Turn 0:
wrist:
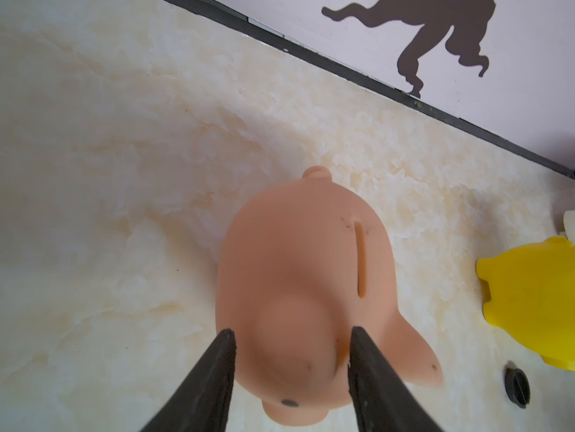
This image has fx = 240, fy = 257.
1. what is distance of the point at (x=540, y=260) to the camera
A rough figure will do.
That's 26 cm.
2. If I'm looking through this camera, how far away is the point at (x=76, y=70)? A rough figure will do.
About 16 cm.
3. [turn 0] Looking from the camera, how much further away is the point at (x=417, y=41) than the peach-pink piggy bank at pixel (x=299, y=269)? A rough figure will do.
Looks like 19 cm.
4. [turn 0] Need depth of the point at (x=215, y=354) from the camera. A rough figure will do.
It's roughly 8 cm from the lens.
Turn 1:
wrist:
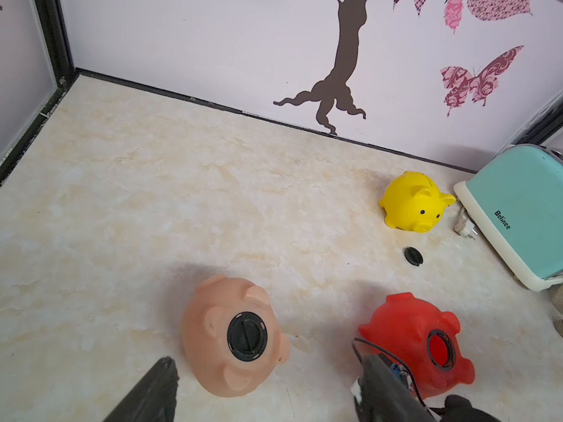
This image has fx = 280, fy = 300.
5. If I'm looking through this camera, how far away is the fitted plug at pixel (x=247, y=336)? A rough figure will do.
The depth is 28 cm.
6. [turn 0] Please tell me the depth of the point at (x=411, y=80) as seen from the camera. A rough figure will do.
The camera is 33 cm from the point at (x=411, y=80).
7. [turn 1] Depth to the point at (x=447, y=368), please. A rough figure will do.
Around 35 cm.
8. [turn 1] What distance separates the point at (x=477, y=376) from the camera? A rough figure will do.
Roughly 46 cm.
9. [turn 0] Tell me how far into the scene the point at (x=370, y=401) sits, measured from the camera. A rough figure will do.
The camera is 7 cm from the point at (x=370, y=401).
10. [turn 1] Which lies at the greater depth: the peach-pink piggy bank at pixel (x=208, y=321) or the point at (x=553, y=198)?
The point at (x=553, y=198) is further away.
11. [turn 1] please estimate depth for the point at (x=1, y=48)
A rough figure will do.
Roughly 41 cm.
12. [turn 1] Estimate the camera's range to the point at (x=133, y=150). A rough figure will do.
It's 49 cm away.
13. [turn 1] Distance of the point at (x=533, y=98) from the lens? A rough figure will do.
The camera is 79 cm from the point at (x=533, y=98).
